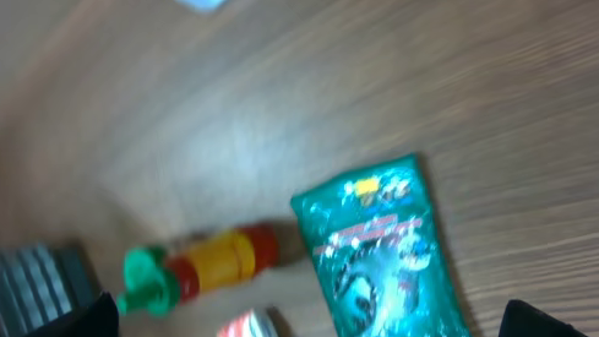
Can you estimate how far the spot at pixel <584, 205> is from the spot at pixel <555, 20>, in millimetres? 143 millimetres.
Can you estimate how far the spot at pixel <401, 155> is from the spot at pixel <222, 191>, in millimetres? 227 millimetres.
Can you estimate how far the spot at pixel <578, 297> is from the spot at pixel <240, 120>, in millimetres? 364 millimetres.
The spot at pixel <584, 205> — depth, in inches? 11.7 inches.
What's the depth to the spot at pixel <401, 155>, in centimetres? 36.8 centimetres.
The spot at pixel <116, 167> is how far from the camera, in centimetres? 59.2 centimetres.
